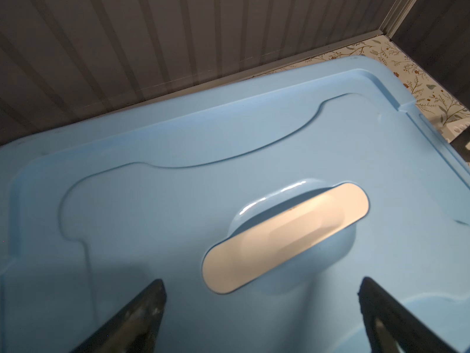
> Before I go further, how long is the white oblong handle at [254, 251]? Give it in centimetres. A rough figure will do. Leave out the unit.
12
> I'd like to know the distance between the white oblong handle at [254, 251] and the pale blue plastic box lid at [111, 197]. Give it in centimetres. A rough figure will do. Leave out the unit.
9
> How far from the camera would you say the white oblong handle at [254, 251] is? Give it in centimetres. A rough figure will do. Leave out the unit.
12
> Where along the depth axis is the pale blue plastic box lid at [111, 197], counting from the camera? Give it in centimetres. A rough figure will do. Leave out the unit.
12
